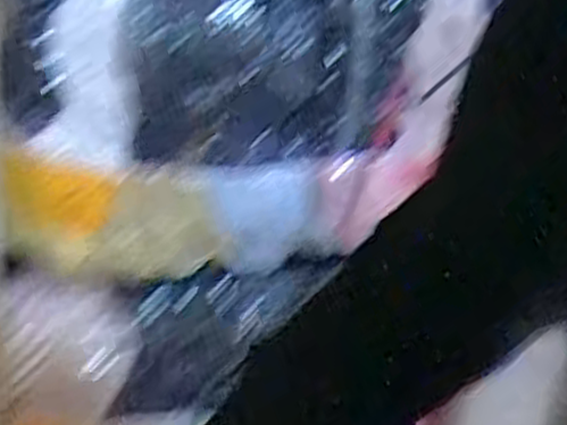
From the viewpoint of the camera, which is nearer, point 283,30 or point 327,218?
point 283,30

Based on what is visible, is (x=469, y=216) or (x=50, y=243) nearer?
(x=469, y=216)

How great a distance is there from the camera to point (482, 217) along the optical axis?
1.483 ft

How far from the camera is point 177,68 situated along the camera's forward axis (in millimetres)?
666

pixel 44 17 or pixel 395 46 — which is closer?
pixel 44 17

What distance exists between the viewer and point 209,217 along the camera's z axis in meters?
0.739

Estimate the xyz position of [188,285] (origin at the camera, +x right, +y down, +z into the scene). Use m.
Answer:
(-0.083, 0.064, 0.775)

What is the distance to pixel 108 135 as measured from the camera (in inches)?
26.25

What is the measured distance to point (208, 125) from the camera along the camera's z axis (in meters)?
0.684

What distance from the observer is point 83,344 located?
0.757 meters

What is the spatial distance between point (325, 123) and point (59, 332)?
11.10 inches

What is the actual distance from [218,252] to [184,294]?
0.165 ft

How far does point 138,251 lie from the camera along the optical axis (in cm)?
73.9

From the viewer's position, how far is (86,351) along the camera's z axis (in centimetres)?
76.1

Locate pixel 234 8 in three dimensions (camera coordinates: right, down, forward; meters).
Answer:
(-0.037, -0.155, 0.676)

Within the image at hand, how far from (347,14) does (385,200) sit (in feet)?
0.551

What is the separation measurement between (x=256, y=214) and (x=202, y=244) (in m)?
0.052

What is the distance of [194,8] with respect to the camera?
2.180ft

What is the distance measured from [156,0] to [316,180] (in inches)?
7.86

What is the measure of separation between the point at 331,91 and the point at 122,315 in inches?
10.24

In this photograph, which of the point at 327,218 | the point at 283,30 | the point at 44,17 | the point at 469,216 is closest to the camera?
the point at 469,216

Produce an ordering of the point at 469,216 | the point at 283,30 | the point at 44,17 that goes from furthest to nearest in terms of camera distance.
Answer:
the point at 283,30, the point at 44,17, the point at 469,216

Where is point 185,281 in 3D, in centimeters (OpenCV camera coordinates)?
(-8.4, 5.9, 77.2)
